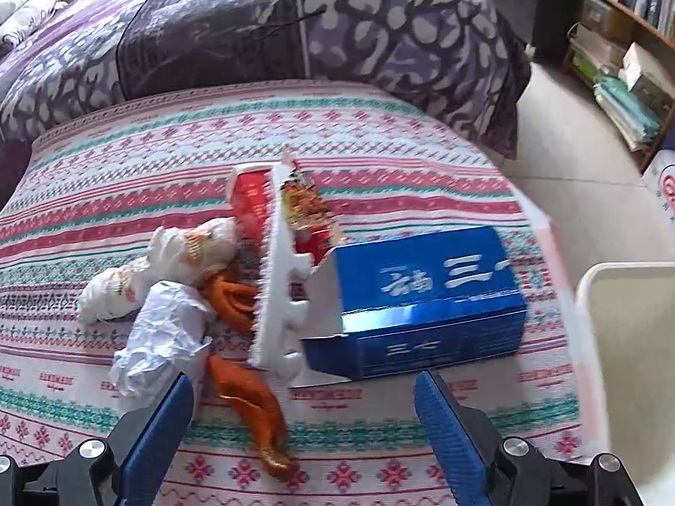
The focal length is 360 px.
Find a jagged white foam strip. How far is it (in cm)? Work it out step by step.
Pixel: (283, 266)
Edges: (260, 270), (308, 276)
Apparent size = √((308 − 260)² + (276 − 270)²) = 48 px
True size ≈ 2.6 cm
Depth = focal length × true size ÷ apparent size = 360 × 2.6 ÷ 48 = 19.5 cm
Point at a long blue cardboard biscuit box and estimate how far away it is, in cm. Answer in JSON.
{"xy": [437, 298], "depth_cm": 18.1}
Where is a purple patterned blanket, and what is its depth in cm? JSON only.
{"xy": [347, 3], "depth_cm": 33.3}
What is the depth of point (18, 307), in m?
0.259
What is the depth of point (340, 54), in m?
0.370
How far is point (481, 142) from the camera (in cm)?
43.0
